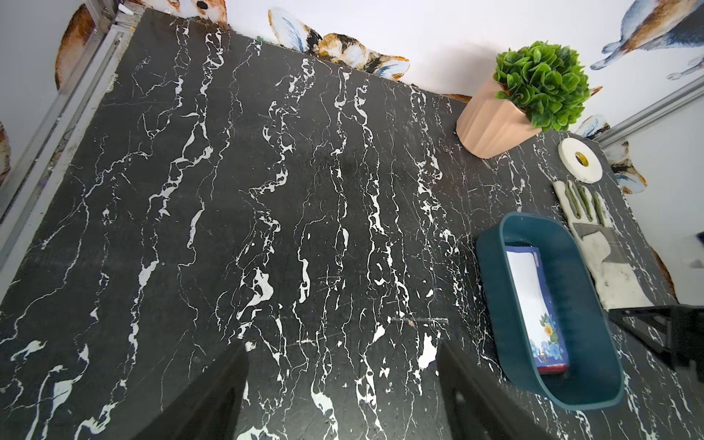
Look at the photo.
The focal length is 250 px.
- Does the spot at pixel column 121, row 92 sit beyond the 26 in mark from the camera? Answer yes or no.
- No
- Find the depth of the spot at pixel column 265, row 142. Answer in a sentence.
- Its depth is about 14.6 in.
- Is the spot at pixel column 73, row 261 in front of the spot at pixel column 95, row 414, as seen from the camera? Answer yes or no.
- No
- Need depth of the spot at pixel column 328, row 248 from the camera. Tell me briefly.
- Roughly 13.3 in from the viewpoint.
